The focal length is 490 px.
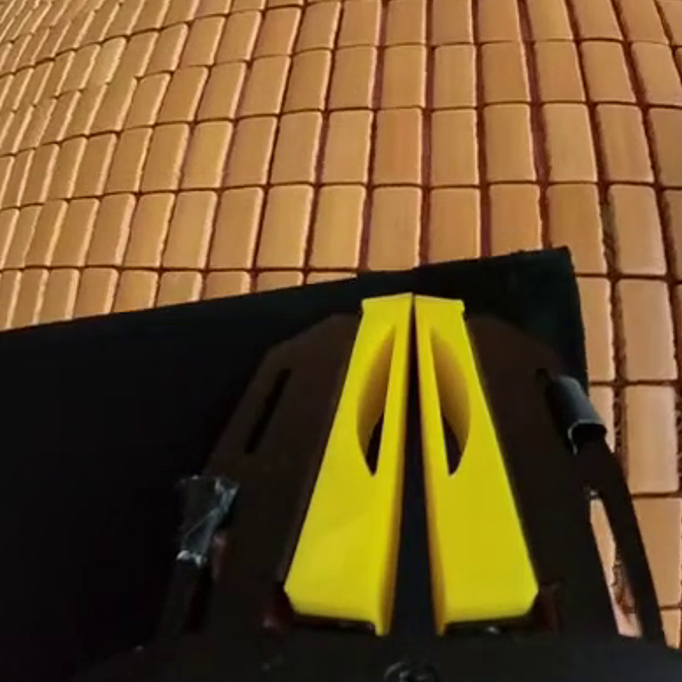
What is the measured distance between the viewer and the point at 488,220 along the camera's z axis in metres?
0.196

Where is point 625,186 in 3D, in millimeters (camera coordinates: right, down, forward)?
(120, -66, 181)

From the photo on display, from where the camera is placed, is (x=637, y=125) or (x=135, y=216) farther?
(x=135, y=216)

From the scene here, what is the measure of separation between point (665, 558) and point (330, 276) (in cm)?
17.7

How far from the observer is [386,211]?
20.9 cm

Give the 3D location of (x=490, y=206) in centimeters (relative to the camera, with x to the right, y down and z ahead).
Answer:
(6.2, -5.7, 19.7)

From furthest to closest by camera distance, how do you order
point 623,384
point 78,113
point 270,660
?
point 78,113
point 623,384
point 270,660

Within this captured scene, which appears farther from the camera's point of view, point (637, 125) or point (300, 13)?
point (300, 13)

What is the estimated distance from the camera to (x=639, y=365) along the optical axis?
166 millimetres

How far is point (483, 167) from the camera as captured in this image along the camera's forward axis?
202mm

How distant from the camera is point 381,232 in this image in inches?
8.18

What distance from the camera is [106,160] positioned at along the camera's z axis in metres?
0.267

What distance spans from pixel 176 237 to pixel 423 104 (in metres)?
0.138

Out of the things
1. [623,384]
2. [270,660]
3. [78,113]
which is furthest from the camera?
[78,113]

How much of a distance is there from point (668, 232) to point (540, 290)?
64 mm

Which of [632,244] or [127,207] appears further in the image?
[127,207]

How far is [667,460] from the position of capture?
0.155 meters

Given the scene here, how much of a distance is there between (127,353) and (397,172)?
0.498 ft

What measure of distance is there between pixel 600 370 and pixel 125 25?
0.375 meters

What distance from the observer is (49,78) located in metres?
0.311

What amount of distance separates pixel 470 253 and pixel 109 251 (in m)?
0.186

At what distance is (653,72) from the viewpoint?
18.6 centimetres

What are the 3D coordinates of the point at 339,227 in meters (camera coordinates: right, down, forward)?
(-0.001, -0.050, 0.214)
